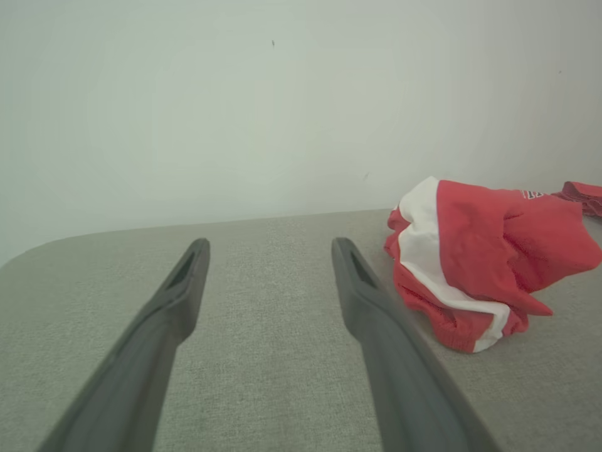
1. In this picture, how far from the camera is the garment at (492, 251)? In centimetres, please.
22.0 centimetres
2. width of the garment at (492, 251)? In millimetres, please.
159 millimetres
